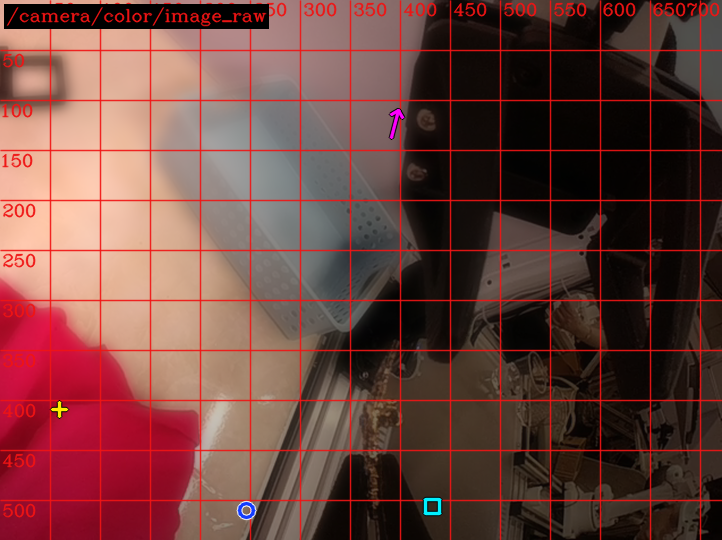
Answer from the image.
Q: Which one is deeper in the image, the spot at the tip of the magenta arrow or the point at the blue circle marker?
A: the spot at the tip of the magenta arrow
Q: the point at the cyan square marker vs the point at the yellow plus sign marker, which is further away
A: the point at the cyan square marker
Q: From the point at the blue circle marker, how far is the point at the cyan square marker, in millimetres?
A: 298 millimeters
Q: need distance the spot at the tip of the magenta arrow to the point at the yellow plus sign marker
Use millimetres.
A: 526 millimeters
